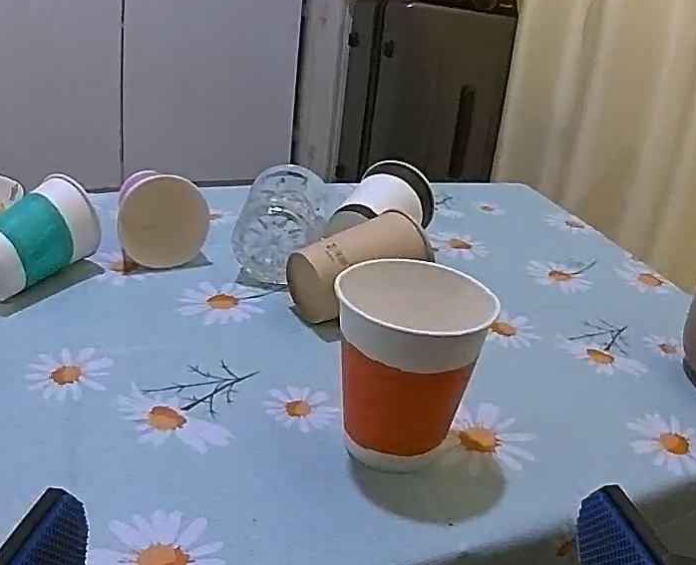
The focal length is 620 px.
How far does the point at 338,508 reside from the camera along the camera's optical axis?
278 mm

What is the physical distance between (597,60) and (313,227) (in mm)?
1018

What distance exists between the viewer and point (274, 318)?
0.429 m

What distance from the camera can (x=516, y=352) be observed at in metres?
0.423

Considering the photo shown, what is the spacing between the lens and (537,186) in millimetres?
1434

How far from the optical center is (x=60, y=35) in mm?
1440

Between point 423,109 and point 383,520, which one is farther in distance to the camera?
point 423,109

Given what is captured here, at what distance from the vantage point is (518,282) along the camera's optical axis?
0.524 meters

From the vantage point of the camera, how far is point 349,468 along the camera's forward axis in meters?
0.305

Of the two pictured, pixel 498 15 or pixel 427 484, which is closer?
pixel 427 484

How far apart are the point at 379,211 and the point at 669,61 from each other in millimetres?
907

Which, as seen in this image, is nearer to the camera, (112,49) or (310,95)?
(112,49)

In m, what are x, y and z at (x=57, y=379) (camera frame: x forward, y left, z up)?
(0.339, 0.175, -0.056)

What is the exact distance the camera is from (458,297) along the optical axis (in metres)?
0.309

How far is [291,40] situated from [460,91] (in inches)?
22.89

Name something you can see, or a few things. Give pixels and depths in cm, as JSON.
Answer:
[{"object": "daisy cloth", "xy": [95, 416], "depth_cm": 31.4}, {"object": "orange paper cup", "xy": [411, 366], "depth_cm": 26.7}]

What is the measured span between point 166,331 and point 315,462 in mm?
154

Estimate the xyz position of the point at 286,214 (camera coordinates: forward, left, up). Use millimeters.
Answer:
(457, 46, 51)
